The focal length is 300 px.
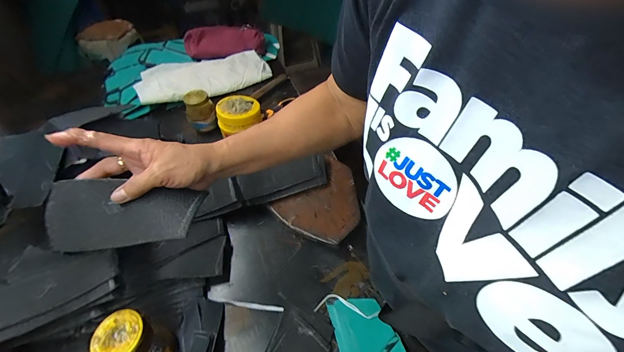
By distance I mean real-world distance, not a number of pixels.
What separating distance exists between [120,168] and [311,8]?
6.457ft

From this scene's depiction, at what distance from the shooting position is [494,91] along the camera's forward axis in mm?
174

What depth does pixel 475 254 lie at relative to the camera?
19.1 cm

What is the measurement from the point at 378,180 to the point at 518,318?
0.13m

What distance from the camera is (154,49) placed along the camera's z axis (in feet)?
2.85

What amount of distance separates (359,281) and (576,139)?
0.40m

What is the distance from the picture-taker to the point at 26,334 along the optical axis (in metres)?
0.41

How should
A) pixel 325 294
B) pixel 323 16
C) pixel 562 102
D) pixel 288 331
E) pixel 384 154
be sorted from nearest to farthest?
pixel 562 102
pixel 384 154
pixel 288 331
pixel 325 294
pixel 323 16

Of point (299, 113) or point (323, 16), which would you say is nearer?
point (299, 113)

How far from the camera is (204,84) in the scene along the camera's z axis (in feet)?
2.61

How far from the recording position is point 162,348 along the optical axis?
406mm

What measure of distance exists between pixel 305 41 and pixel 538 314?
209.4 cm

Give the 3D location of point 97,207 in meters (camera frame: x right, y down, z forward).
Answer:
(-0.236, 0.035, 0.335)

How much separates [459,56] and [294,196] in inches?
16.60

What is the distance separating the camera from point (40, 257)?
513 mm

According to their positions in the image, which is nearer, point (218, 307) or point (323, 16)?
point (218, 307)

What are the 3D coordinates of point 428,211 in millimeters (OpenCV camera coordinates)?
(92, 28, 240)

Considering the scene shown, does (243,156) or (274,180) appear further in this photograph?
(274,180)

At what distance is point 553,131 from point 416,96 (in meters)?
0.09

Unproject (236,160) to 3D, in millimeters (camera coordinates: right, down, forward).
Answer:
(-91, -19, 366)

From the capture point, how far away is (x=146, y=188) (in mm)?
329

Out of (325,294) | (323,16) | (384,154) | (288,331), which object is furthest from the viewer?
(323,16)

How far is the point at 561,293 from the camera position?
150 millimetres
